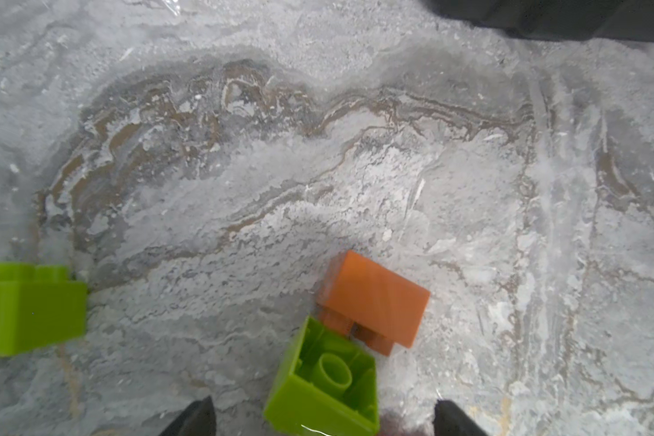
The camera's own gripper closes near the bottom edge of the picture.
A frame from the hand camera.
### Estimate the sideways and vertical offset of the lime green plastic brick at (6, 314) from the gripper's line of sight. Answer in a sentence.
Correction is 91 millimetres left and 34 millimetres up.

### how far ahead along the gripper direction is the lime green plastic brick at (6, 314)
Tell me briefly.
6 millimetres or so.

